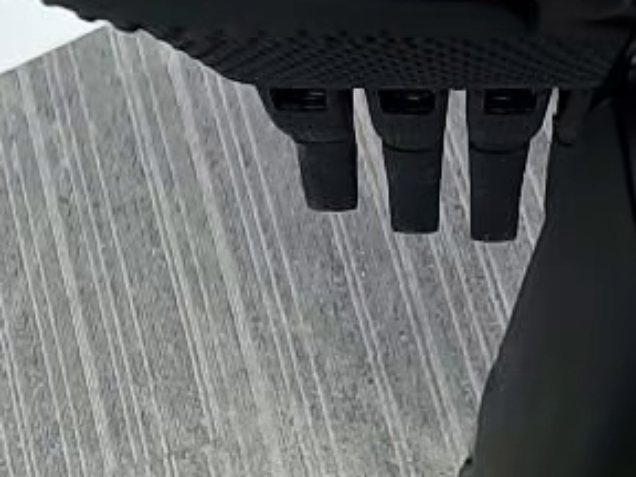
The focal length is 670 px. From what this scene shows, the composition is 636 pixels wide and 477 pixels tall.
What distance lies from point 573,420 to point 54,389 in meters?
0.654

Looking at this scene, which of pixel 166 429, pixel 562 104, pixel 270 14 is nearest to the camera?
pixel 270 14

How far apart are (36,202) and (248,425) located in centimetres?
28.8

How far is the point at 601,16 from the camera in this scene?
5.7 cm

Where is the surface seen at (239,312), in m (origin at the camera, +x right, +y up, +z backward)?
(-0.060, -0.060, -0.581)

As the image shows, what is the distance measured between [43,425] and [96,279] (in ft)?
0.441

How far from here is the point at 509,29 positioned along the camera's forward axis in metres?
0.063

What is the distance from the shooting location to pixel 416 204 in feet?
0.560

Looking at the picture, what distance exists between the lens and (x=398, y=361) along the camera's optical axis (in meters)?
0.514

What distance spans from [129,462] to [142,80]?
0.326 m

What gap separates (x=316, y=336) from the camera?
547 millimetres

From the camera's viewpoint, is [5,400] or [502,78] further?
[5,400]

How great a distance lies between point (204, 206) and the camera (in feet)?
1.969

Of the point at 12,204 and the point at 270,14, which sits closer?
the point at 270,14

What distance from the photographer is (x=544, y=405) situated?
0.065 m

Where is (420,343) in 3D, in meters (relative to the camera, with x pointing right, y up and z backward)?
(0.077, -0.079, -0.505)

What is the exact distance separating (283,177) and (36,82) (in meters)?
0.273

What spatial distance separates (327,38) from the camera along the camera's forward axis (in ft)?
0.242

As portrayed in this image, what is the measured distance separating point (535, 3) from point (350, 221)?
47.8cm

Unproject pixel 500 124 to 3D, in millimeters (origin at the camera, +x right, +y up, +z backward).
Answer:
(33, 21, -118)

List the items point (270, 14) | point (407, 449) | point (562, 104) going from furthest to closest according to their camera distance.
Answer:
point (407, 449) → point (562, 104) → point (270, 14)

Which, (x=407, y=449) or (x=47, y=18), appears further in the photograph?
(x=47, y=18)

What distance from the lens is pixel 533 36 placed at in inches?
2.47
